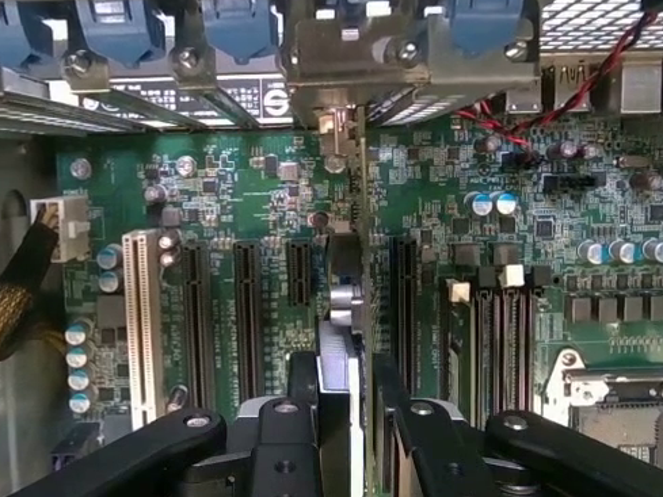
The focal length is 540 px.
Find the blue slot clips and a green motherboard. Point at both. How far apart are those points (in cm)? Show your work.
Blue slot clips: pixel (233, 16), depth ≈ 8.7 cm
Green motherboard: pixel (262, 186), depth ≈ 21.1 cm
Difference across the image ≈ 2.4 cm
Depth difference = 21.1 - 8.7 = 12.4 cm
Distance = √(difference across the image² + depth difference²) = √(2.4² + 12.4²) = 12.6 cm
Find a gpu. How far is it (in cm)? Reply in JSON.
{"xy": [339, 321], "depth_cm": 14.8}
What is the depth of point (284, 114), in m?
0.19
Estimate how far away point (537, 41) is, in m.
0.10
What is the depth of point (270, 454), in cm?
8.8
